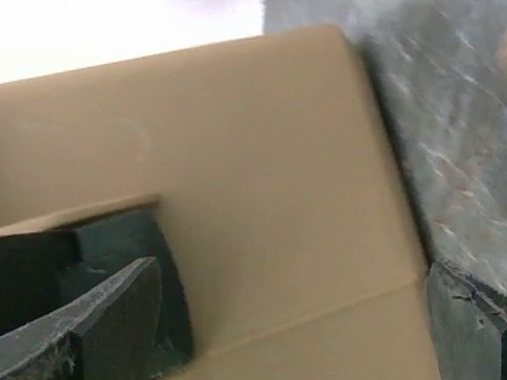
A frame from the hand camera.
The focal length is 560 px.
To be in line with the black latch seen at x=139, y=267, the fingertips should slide 3.7 cm to the left.
